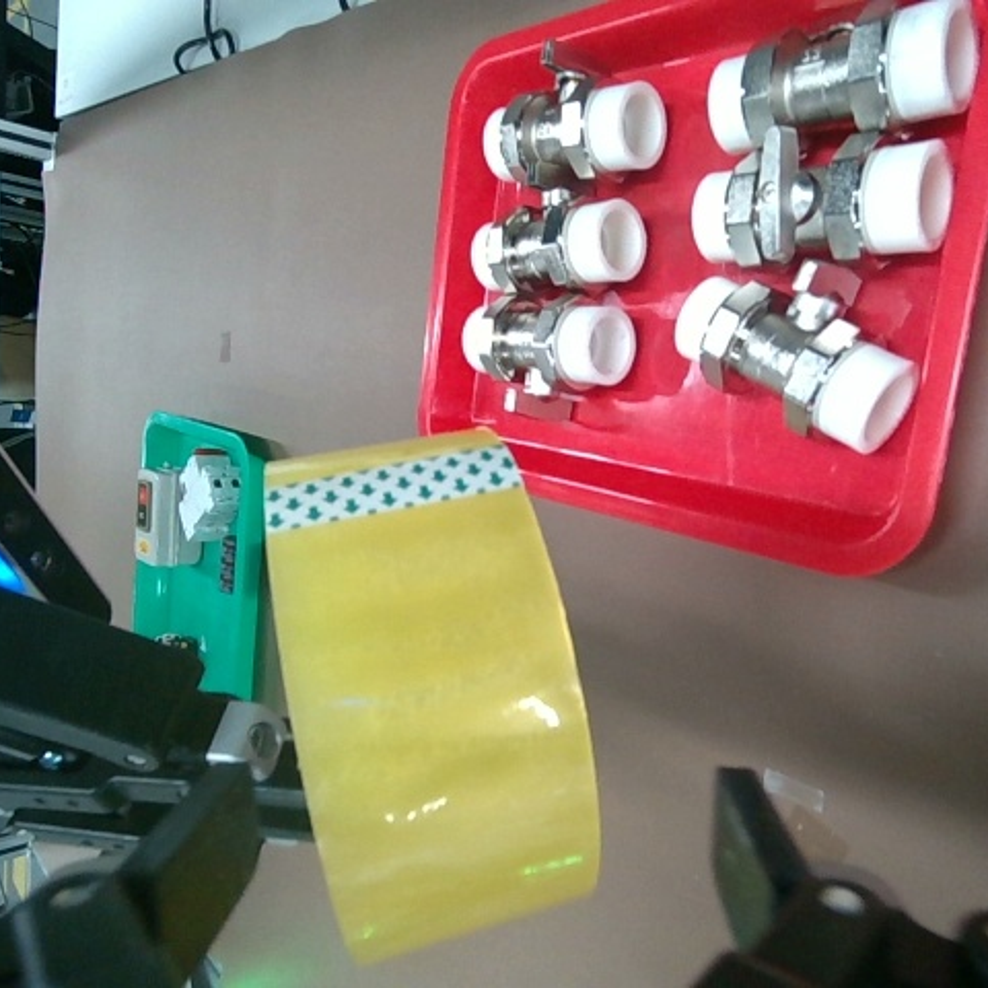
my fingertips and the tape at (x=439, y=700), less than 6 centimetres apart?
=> yes
